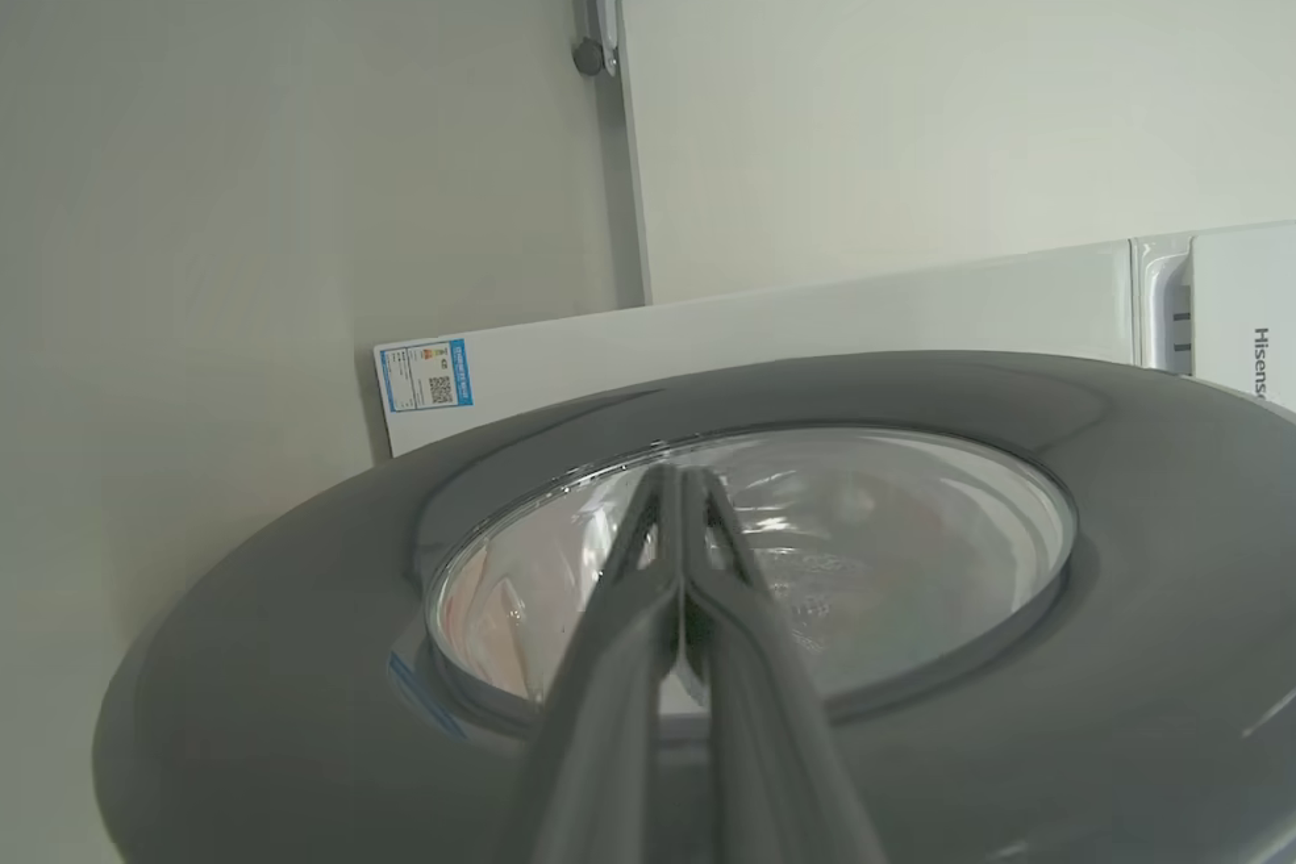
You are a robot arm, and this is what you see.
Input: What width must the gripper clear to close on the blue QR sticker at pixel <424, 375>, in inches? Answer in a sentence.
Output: From the image, the width of the blue QR sticker at pixel <424, 375> is estimated at 2.5 in.
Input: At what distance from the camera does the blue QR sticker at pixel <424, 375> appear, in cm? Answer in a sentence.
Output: The blue QR sticker at pixel <424, 375> lies at roughly 62.4 cm from the camera.
